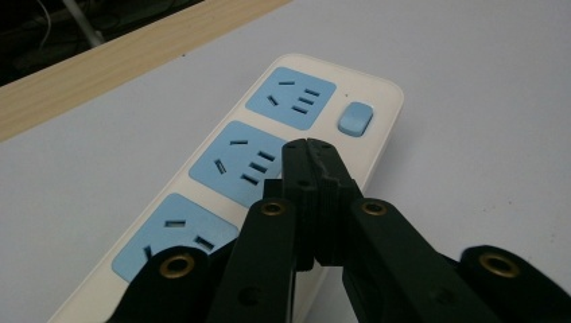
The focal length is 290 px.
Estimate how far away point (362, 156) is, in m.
0.122
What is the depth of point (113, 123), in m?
0.181
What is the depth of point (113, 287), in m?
0.098
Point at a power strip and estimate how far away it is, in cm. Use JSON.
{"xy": [311, 98], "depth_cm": 14.1}
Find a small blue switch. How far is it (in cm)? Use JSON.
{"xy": [357, 113], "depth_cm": 13.2}
